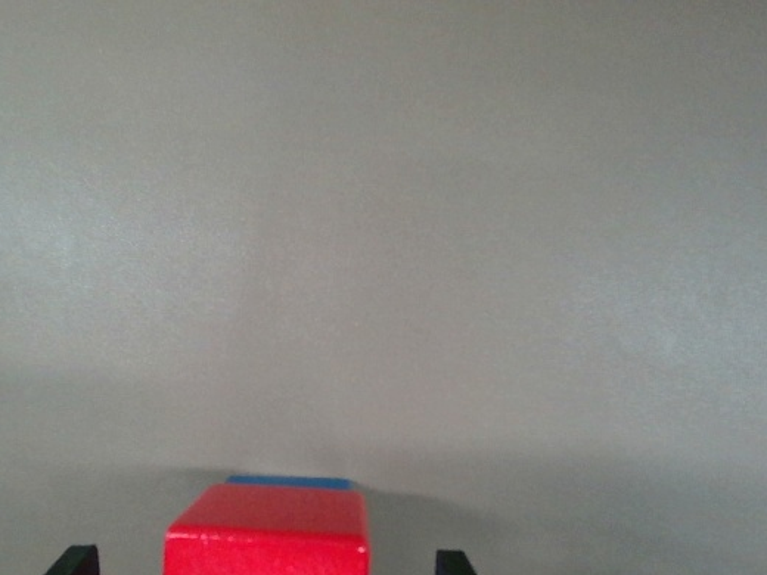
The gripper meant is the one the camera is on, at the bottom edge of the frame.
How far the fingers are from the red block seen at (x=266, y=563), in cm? 1.0
